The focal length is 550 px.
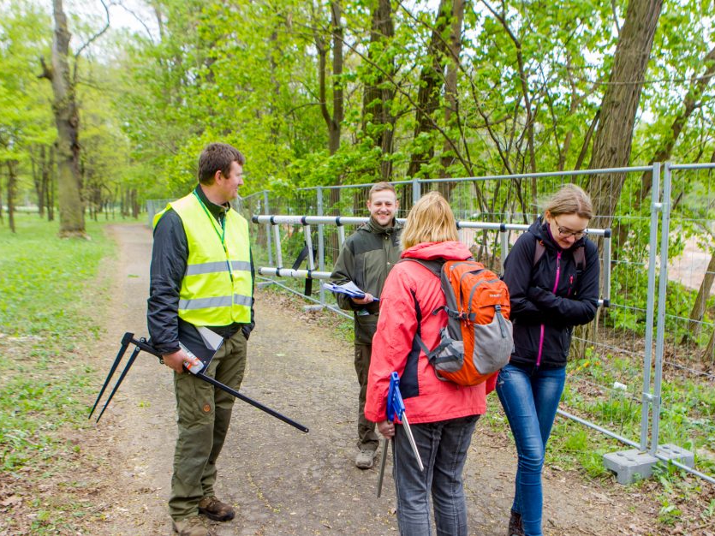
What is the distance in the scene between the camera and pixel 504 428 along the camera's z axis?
4.75m

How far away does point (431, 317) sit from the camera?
93.6 inches

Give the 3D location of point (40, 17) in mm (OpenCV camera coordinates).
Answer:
(-11496, -9090, 20095)

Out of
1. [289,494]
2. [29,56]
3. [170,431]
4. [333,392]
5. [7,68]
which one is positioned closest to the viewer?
[289,494]

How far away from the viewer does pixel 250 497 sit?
3.59m

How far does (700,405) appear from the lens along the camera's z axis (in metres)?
4.43

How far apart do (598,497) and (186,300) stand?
9.81 ft

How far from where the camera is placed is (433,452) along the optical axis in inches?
95.5

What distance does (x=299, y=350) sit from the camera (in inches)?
285

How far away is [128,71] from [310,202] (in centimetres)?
2099

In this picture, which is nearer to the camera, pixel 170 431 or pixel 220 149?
pixel 220 149

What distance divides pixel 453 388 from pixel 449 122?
757 centimetres

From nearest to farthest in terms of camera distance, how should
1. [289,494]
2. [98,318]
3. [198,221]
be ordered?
[198,221]
[289,494]
[98,318]

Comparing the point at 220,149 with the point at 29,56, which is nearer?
the point at 220,149

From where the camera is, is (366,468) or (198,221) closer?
(198,221)

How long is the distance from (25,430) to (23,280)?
8.22 metres

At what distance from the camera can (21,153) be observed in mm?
22344

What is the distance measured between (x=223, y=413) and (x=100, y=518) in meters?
0.96

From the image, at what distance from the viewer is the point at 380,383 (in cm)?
236

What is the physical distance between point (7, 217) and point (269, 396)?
5072 centimetres

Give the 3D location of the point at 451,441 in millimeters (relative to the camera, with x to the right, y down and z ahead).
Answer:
(421, 774, 2445)

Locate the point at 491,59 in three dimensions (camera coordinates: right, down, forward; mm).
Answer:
(2143, -3324, 8719)

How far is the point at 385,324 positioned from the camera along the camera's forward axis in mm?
2360
